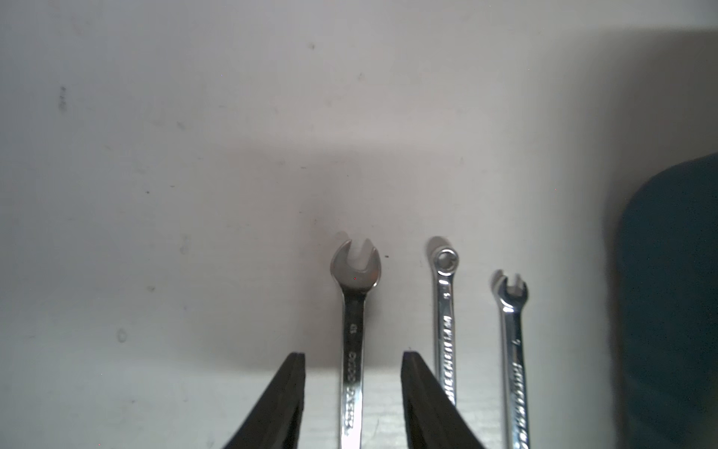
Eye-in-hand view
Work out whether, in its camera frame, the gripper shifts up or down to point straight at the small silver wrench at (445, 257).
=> Up
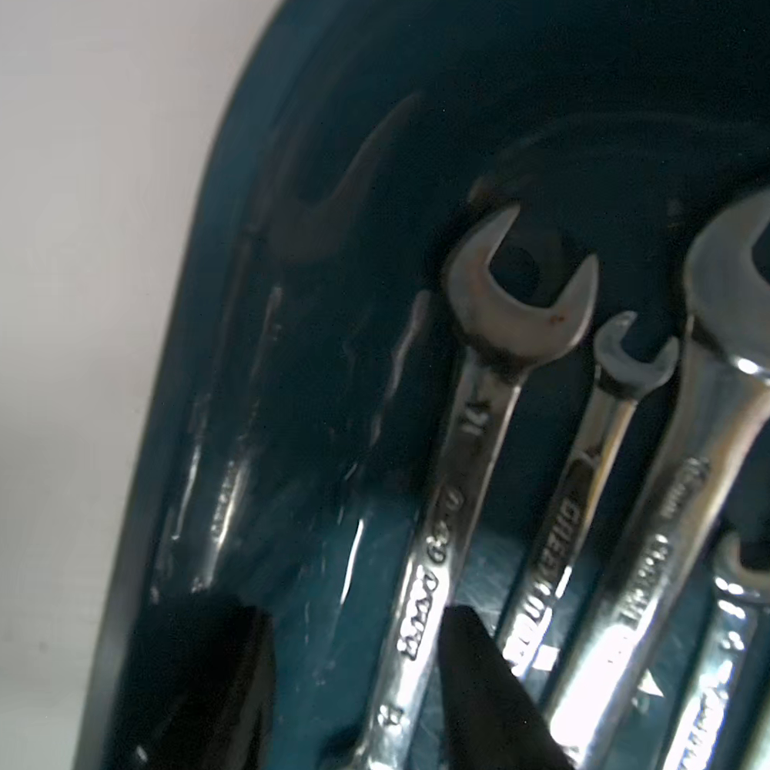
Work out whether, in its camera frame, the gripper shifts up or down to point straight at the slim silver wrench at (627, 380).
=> Up
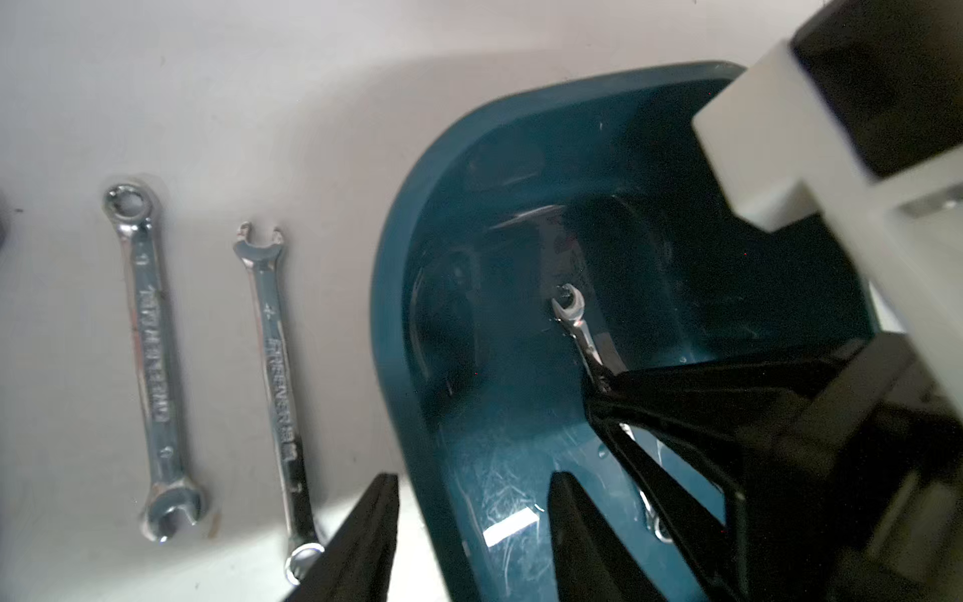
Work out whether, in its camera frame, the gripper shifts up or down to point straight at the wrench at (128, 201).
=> Up
